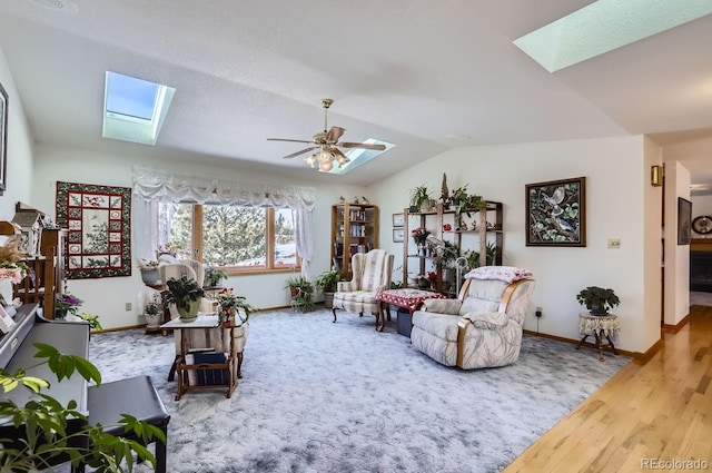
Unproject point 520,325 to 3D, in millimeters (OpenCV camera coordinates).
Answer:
(1647, 893, 3600)

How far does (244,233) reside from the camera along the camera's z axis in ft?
19.5

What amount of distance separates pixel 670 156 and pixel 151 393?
228 inches

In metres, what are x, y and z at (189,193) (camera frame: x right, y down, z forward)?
(-2.42, -0.63, 5.21)

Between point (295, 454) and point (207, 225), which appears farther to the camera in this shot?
point (207, 225)

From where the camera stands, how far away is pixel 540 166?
456 cm

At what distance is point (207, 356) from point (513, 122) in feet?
12.3

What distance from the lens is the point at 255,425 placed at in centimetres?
242

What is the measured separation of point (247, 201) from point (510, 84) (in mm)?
4216

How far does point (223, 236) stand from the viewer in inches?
225

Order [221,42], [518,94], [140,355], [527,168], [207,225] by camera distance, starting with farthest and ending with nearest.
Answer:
[207,225] → [527,168] → [140,355] → [518,94] → [221,42]

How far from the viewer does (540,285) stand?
459 centimetres

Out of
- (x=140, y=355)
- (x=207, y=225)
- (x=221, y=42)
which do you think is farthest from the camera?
(x=207, y=225)

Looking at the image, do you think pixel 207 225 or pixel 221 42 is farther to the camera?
pixel 207 225

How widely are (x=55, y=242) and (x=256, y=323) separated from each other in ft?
9.31

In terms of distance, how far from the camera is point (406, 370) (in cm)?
343

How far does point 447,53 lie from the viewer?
8.07 feet

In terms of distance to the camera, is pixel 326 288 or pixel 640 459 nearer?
pixel 640 459

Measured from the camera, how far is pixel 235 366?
3055 mm

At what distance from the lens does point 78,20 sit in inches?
91.4

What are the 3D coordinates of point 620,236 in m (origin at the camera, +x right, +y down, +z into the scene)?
(2.89, 0.00, 3.92)

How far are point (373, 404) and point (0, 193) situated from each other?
3060 mm

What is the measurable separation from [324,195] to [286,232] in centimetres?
98
